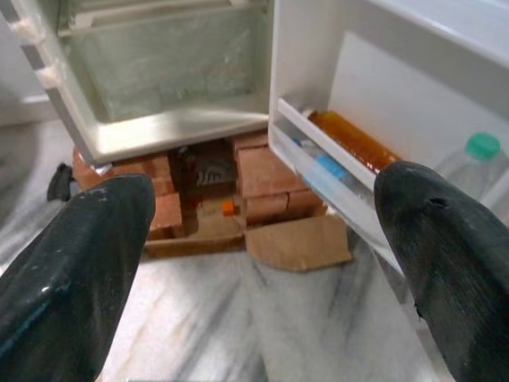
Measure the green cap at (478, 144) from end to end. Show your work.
True span ≈ 3.0 cm
Endpoints: (469, 140), (496, 153)
Span in the image = √((496 - 469)² + (153 - 140)²) = 30 px
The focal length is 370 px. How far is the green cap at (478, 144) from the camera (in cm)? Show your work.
Distance = focal length · true span / span in the image = 370 · 3.0 / 30 = 37.0 cm
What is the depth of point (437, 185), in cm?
7.8
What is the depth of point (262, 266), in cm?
85.6
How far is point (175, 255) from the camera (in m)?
0.871
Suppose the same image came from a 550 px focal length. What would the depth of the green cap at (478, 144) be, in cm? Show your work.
Distance = focal length · true span / span in the image = 550 · 3.0 / 30 = 55.0 cm
